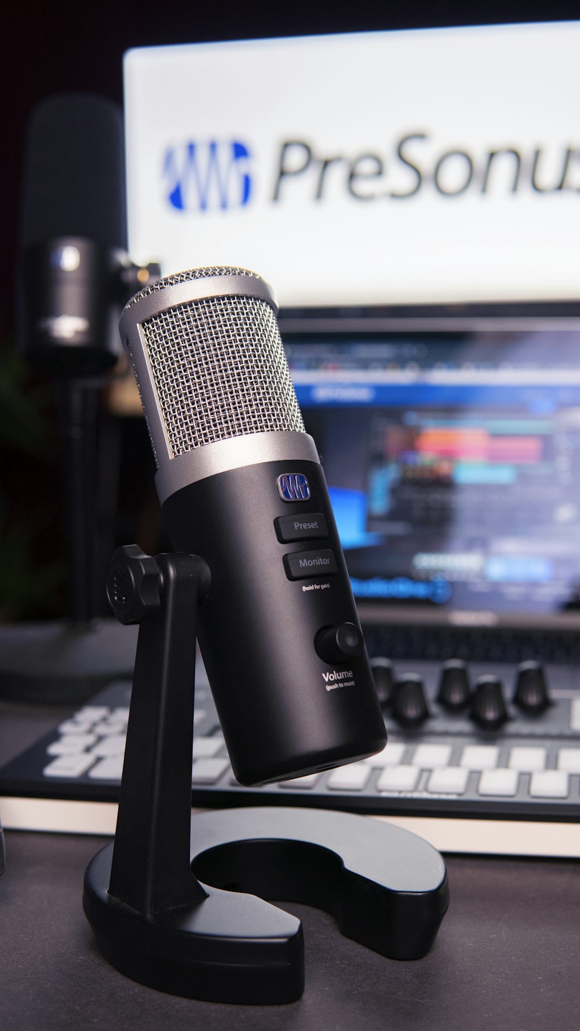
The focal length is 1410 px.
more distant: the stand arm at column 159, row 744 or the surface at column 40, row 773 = surface at column 40, row 773
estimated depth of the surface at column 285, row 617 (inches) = 16.5
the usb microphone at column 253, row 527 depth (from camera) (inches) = 16.6
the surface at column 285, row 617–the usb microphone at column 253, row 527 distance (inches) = 1.1
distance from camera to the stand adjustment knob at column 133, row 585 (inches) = 16.5
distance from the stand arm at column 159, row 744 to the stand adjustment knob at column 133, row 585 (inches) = 1.9
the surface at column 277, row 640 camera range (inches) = 16.5
